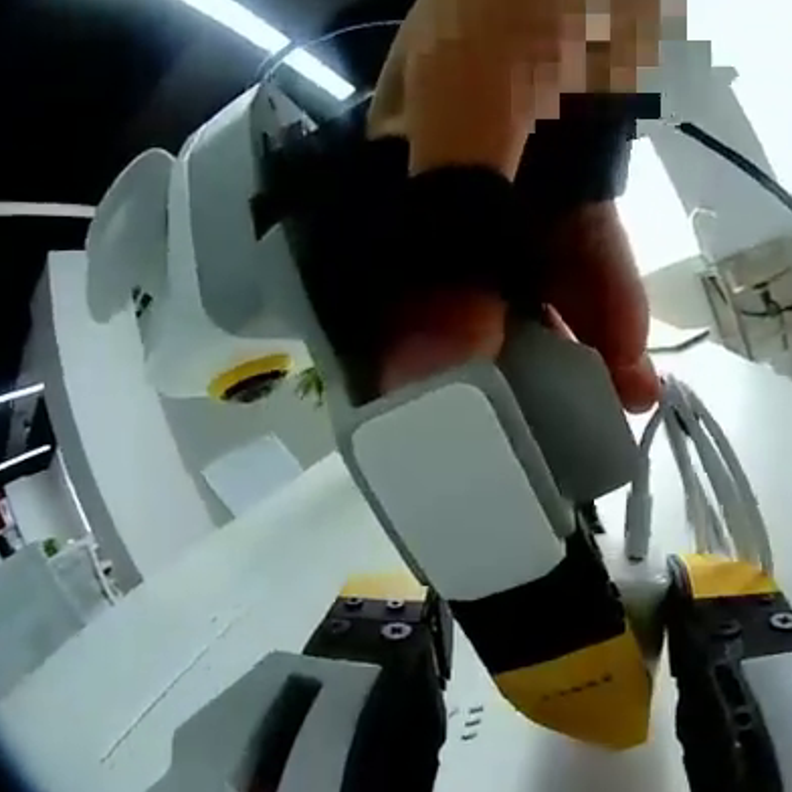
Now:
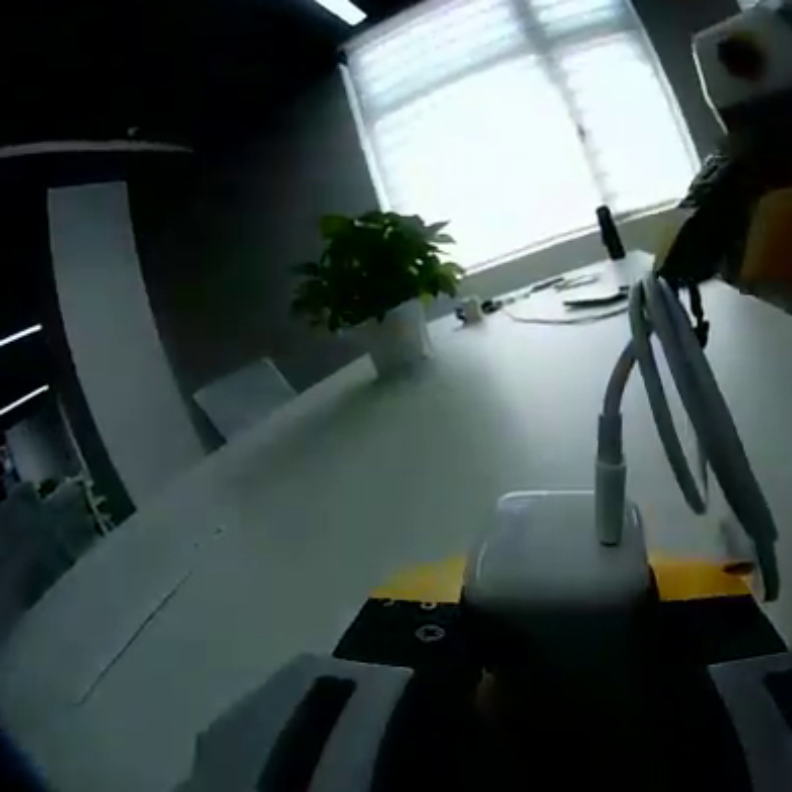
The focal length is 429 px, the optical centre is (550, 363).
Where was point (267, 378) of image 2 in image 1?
[274, 455]
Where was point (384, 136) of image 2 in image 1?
hidden
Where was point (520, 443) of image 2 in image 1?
hidden
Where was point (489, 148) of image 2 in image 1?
hidden
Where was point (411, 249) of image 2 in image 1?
hidden
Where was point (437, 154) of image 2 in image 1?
hidden
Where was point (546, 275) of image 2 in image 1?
hidden
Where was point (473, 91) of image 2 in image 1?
hidden
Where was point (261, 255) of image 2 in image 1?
hidden
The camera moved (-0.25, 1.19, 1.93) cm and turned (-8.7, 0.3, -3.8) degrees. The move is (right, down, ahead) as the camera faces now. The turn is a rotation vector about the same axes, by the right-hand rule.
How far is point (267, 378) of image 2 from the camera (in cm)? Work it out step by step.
Match in image 1: (274, 455)
Lens distortion: too large to triangulate
Depth ≈ 132.2 cm
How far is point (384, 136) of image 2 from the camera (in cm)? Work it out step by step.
Match in image 1: hidden, so can't triangulate
Depth ≈ 215.9 cm
